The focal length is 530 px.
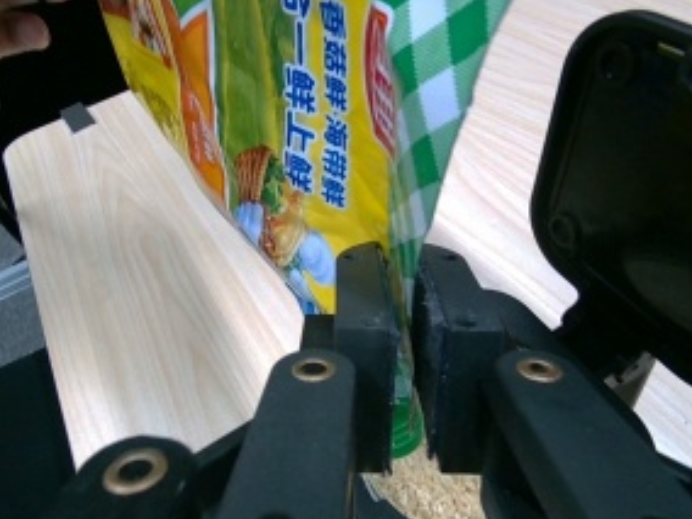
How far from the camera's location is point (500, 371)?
7.2cm

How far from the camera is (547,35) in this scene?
16.47 inches

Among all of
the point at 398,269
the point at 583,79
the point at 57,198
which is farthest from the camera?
the point at 57,198

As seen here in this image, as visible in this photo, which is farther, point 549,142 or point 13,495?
point 13,495

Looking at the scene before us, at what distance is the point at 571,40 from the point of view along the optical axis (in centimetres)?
40.9

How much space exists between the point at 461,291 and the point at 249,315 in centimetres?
20.3

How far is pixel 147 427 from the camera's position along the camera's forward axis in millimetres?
244

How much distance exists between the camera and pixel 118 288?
12.10 inches

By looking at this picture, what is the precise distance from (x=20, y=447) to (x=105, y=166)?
20.3cm

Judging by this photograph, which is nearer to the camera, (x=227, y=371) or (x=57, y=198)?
(x=227, y=371)

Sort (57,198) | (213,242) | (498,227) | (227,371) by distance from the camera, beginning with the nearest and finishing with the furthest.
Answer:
(227,371) < (498,227) < (213,242) < (57,198)

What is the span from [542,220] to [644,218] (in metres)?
0.04

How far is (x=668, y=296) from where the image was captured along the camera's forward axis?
0.411ft

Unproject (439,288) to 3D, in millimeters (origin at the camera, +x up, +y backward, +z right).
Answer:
(-5, -89, 16)

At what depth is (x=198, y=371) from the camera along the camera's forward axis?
260 mm

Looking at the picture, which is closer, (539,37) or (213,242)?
(213,242)

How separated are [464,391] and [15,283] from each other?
55.53 inches

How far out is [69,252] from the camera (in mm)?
337

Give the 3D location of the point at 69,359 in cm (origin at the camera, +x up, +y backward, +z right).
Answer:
(-5.3, -27.9, -14.6)

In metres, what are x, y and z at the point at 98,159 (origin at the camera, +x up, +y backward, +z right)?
(0.077, -0.405, -0.190)

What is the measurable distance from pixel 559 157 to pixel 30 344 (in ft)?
4.05

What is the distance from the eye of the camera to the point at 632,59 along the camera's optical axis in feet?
0.36

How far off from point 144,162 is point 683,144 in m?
0.36
